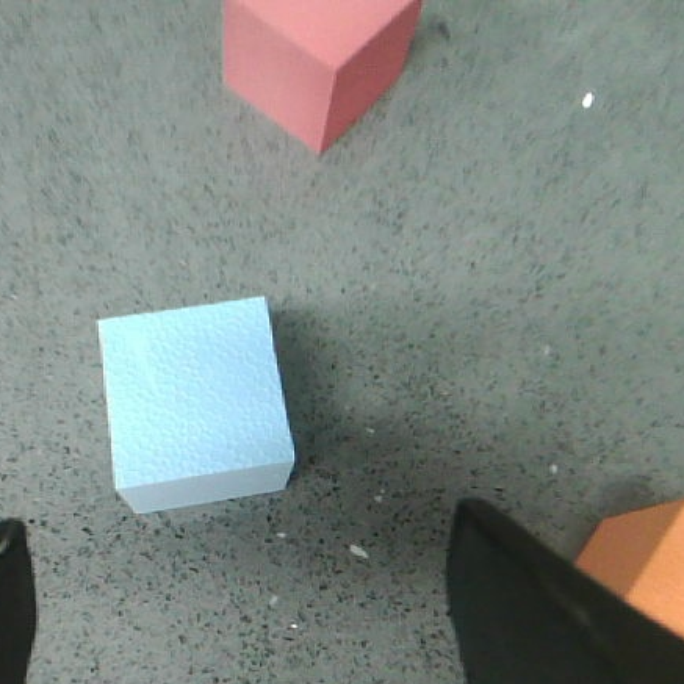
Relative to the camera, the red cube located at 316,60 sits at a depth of 12.2 inches.
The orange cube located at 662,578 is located 7.1 inches from the end effector's fingertips.
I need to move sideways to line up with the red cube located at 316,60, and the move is 1.1 inches right.
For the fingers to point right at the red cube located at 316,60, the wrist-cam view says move up.
